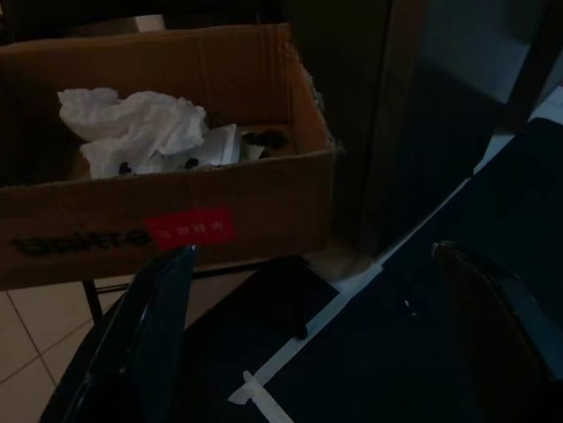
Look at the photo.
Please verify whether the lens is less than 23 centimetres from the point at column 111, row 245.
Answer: No
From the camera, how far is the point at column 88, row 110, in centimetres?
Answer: 54.4 centimetres
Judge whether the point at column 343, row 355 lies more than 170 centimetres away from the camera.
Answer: No
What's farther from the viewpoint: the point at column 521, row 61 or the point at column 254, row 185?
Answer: The point at column 521, row 61
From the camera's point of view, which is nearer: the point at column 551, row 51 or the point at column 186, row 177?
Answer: The point at column 186, row 177
